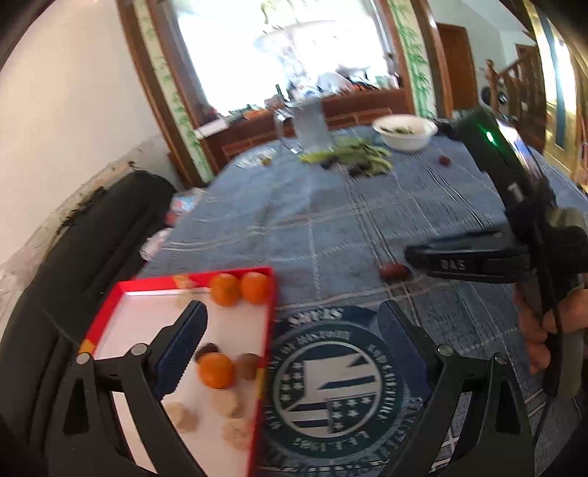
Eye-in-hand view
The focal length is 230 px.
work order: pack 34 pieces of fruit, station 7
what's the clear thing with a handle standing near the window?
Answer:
a pitcher
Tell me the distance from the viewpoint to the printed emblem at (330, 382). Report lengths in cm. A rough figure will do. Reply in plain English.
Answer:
Roughly 15 cm from the viewpoint.
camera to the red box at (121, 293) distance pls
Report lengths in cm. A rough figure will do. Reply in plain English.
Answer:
The depth is 28 cm.
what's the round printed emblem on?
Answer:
the blue tablecloth
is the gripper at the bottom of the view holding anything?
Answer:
no, nothing
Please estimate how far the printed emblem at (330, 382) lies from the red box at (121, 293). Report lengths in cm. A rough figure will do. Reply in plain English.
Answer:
Around 33 cm, point to point.
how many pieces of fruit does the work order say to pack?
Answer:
34 pieces
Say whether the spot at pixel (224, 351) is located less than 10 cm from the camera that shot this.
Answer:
No
